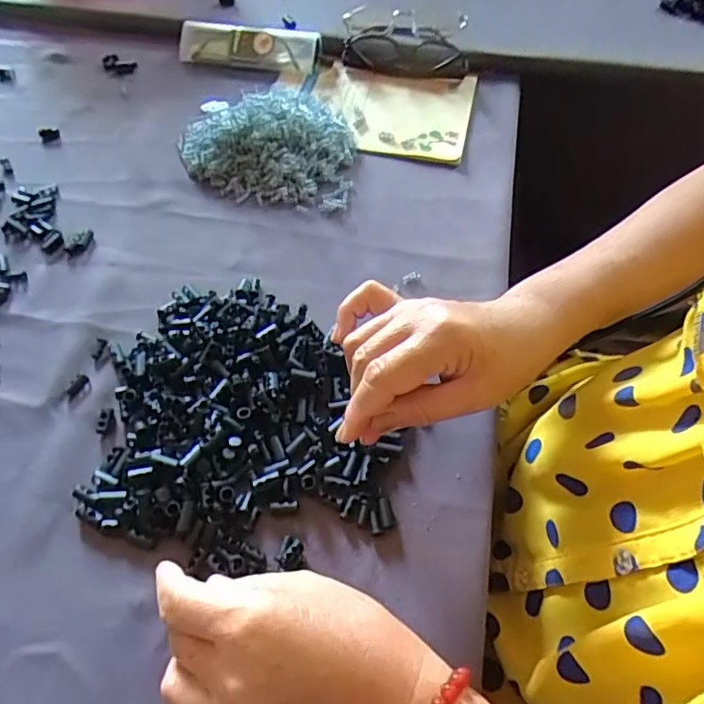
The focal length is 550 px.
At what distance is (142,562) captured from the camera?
338 millimetres

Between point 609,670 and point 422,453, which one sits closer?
point 609,670

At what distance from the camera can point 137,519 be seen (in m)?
0.34

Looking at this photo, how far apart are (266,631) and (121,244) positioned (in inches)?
14.29

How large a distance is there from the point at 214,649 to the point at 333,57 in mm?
594

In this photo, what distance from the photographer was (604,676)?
27.2cm

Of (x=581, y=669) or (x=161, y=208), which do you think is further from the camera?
(x=161, y=208)

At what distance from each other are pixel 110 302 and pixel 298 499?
0.753 feet

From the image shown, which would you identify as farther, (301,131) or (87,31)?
(87,31)

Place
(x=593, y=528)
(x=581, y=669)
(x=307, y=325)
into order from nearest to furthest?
1. (x=581, y=669)
2. (x=593, y=528)
3. (x=307, y=325)

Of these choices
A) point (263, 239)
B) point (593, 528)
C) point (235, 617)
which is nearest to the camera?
point (235, 617)

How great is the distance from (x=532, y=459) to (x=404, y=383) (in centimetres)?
13.9

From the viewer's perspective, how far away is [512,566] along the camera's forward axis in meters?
0.38

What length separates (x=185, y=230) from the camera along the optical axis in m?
0.49

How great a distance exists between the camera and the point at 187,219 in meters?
0.50

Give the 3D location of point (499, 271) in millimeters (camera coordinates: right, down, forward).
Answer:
(124, -67, 461)

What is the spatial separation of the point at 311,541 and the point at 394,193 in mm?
320

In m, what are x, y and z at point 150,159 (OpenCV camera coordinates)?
(-0.199, -0.190, 0.541)

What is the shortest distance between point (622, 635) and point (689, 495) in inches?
2.91

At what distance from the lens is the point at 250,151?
1.666ft

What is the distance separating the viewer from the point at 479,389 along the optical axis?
12.07 inches

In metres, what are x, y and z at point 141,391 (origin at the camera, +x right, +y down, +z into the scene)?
(-0.149, 0.028, 0.386)

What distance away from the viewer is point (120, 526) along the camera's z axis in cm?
34.5
